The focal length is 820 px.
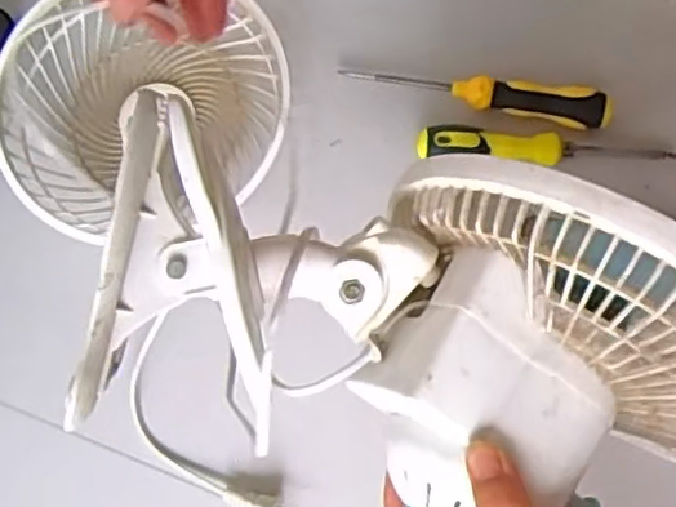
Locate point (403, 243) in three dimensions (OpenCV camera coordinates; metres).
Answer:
(0.028, -0.004, 0.351)

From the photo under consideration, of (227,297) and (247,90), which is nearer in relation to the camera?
(227,297)

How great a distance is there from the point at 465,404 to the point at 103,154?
39.4cm

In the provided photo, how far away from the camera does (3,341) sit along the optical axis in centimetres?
66.8

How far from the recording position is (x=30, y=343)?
68.5 centimetres

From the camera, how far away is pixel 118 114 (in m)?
0.629

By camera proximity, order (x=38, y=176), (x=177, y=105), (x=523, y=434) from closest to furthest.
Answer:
1. (x=177, y=105)
2. (x=523, y=434)
3. (x=38, y=176)

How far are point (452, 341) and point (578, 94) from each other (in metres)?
0.339

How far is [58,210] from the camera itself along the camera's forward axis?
0.584 meters

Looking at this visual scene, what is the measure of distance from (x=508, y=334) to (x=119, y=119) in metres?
0.398

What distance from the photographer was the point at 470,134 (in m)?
0.588

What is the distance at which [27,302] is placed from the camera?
683 millimetres

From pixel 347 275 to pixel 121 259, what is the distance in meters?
0.095

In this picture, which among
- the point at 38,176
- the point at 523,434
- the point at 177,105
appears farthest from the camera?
the point at 38,176

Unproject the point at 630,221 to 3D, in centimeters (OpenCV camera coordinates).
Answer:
(10.7, -1.2, 29.7)

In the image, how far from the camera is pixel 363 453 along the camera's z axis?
582 millimetres

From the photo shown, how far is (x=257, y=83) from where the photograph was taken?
2.037 ft

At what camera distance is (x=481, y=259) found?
1.114 feet

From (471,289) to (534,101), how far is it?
316 millimetres

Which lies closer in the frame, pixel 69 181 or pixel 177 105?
pixel 177 105

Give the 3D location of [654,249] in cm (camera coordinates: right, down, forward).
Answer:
(11.5, -0.1, 29.6)

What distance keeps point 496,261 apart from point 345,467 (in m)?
0.290

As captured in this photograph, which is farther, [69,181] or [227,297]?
[69,181]
